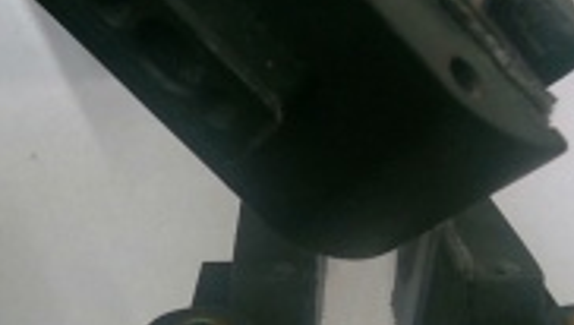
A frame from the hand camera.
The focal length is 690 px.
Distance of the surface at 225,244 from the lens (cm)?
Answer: around 21.4 centimeters
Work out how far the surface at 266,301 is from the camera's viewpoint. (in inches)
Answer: around 3.1 inches
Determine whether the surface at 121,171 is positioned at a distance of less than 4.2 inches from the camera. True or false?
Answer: false
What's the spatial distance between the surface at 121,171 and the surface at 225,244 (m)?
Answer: around 0.043 meters
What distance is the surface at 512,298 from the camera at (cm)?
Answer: around 7.5 centimeters
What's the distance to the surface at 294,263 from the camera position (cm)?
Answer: around 7.9 centimeters
